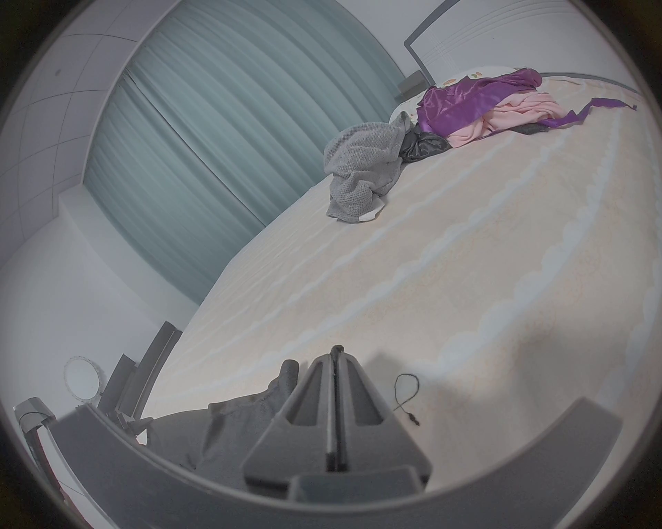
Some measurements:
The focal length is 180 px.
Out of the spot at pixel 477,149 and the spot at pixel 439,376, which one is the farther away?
spot at pixel 477,149
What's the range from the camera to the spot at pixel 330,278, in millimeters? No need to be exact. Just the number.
211
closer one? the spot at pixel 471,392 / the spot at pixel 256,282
spot at pixel 471,392
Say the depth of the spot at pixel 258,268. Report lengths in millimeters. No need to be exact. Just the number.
492
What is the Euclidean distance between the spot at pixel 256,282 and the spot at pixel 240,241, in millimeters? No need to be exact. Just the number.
1426
